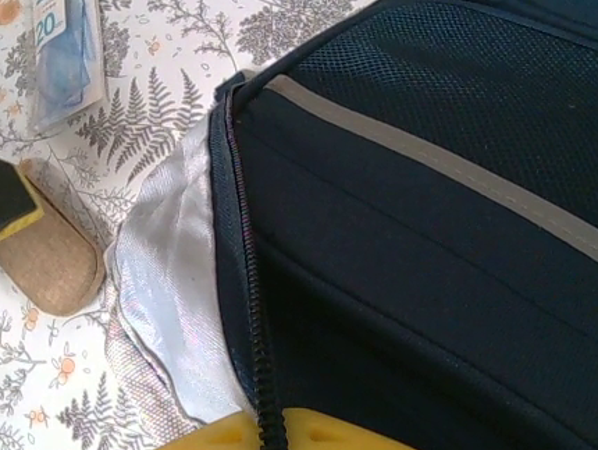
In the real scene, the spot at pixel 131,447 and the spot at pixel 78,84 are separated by 30.5 cm, point to point.
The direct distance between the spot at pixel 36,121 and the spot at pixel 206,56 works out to 17.9 cm.
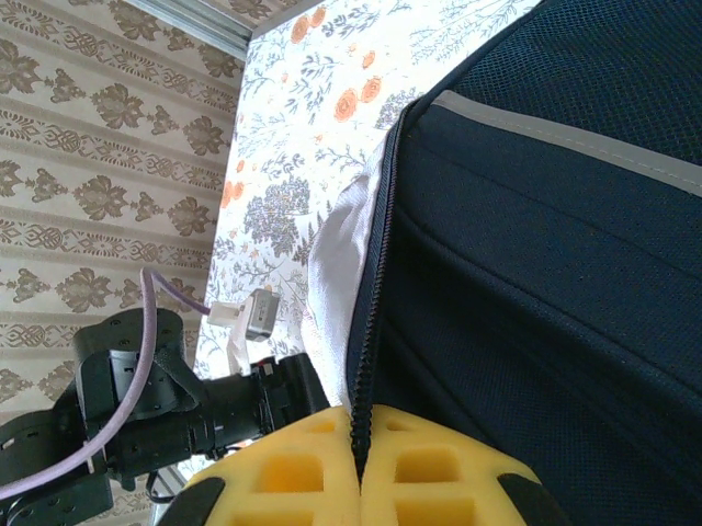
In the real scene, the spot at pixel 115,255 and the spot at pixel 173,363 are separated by 45.7 cm, point to point.
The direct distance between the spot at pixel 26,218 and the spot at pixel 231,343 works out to 39.8 cm.
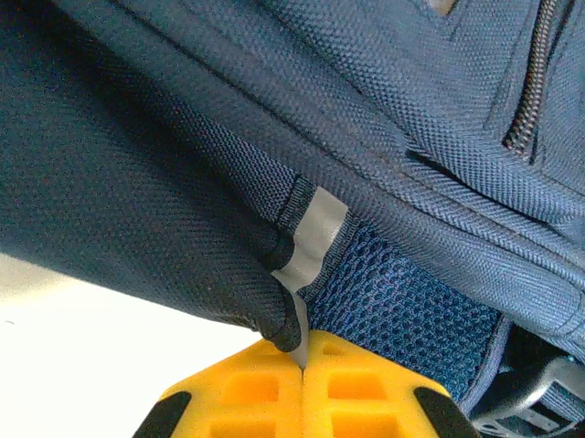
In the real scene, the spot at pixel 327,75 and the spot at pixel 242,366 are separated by 6.0 cm, point to point.
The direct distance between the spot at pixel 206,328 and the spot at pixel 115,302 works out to 3.4 cm.
